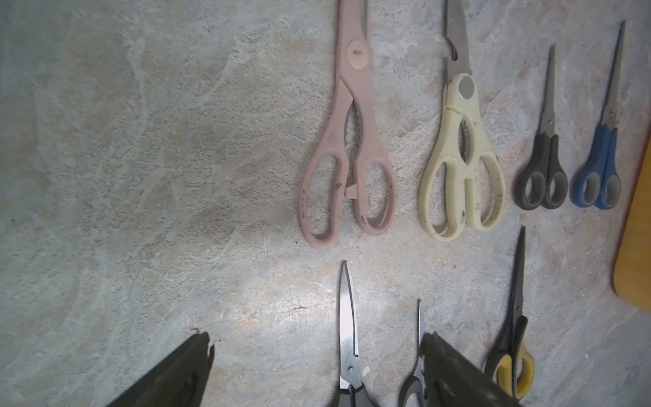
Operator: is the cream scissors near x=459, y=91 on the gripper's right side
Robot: Yes
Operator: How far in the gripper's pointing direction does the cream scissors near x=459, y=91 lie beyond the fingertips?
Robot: 5.0 in in the pointing direction.
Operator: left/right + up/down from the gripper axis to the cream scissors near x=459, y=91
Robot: It's 4.2 in right and 3.5 in up in the gripper's frame.
